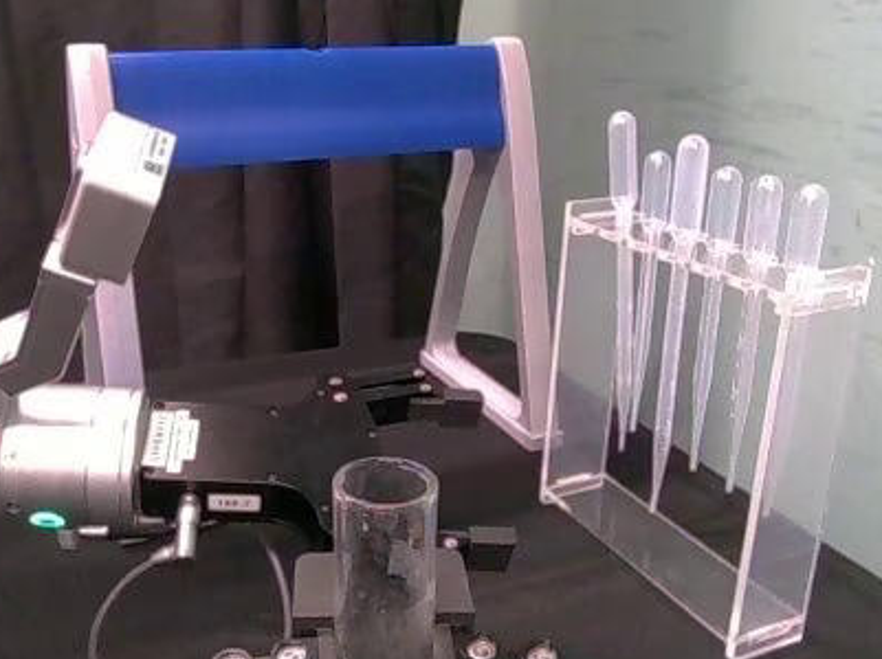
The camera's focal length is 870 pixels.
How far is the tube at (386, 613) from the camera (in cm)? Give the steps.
Physical span ≈ 1.7 cm
Endpoints: (336, 614), (437, 613)
Apparent span = √((437 − 336)² + (614 − 613)²) = 101 px
Depth = focal length × physical span ÷ apparent span = 870 × 1.7 ÷ 101 = 14.6 cm
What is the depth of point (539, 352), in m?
0.595
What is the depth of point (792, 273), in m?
0.369
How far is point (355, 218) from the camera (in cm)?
90.7
